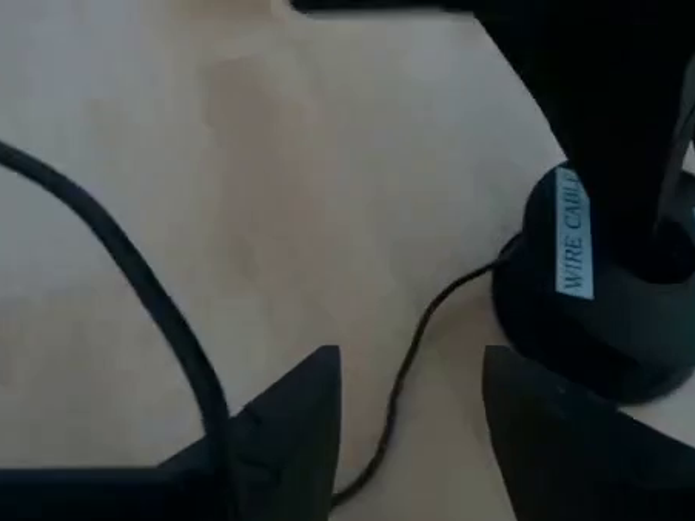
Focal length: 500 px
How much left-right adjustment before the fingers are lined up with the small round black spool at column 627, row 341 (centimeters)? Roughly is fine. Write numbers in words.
right five centimetres
